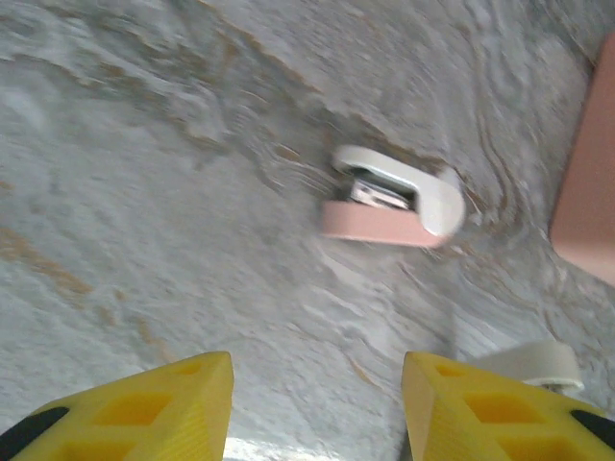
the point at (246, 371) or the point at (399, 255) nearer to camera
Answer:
The point at (246, 371).
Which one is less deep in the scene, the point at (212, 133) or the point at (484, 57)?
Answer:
The point at (212, 133).
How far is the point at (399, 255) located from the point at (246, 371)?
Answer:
9.6 cm.
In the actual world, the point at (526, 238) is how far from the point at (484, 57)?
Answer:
11.2 cm.
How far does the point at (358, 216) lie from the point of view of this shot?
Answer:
16.6 cm.
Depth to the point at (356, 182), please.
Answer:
17.2 cm.
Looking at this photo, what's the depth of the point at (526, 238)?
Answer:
23.0 cm.
